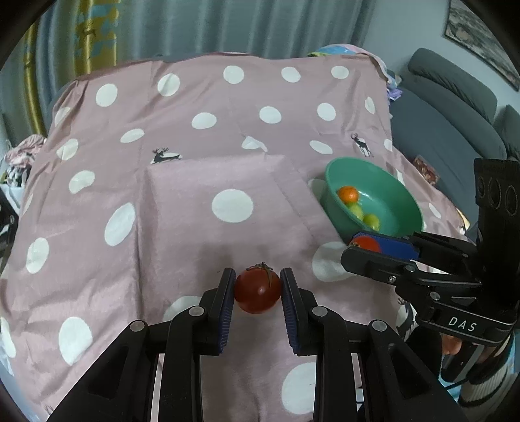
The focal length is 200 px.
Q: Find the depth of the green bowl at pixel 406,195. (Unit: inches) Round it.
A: Roughly 13 in.
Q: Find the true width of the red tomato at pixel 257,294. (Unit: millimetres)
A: Maybe 28 mm.
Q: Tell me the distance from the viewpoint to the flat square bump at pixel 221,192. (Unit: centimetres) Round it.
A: About 34 cm.
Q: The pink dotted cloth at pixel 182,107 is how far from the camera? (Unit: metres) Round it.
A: 0.47 m, roughly.
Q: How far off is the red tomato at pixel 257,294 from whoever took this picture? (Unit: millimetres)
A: Around 102 mm.
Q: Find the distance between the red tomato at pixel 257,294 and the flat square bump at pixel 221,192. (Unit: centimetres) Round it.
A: Around 26 cm, point to point.
